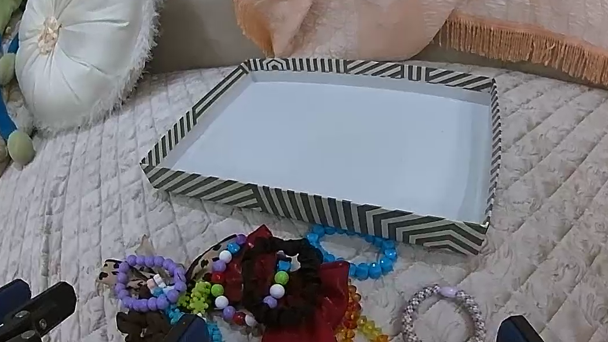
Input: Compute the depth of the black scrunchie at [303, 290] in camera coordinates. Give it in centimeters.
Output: 22.0 centimeters
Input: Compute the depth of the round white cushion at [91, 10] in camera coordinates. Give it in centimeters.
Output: 38.7 centimeters
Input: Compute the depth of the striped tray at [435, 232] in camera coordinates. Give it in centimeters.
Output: 24.6 centimeters
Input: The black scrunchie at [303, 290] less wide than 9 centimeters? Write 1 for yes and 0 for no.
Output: 1
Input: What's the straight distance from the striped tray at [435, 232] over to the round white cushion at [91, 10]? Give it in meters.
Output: 0.598 meters
